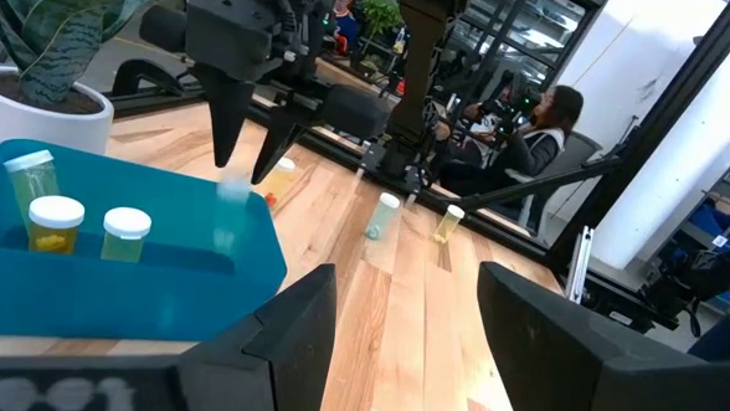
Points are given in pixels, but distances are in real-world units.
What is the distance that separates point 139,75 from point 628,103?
12.992 ft

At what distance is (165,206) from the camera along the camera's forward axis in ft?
1.155

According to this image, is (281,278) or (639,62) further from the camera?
(639,62)

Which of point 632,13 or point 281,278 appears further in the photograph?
point 632,13

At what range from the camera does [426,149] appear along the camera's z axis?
0.714m

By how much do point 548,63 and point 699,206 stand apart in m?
1.856

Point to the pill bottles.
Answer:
(128, 234)

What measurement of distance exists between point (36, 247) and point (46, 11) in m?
0.178

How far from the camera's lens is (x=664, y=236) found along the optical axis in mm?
3577

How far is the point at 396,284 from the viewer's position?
1.593ft

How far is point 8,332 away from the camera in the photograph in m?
0.241

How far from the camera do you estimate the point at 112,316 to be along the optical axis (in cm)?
25.6

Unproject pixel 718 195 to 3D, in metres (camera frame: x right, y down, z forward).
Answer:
(3.082, -0.087, 3.385)

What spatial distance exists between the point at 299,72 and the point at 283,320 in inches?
9.79

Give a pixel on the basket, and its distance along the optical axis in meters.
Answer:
(163,296), 0.257 meters

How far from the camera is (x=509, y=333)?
0.276 ft

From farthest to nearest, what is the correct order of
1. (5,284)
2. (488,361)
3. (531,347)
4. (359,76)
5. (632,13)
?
(632,13) > (359,76) > (488,361) > (5,284) > (531,347)

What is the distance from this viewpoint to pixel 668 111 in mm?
670

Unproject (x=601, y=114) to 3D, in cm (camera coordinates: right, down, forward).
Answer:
(213.1, -81.6, 354.9)
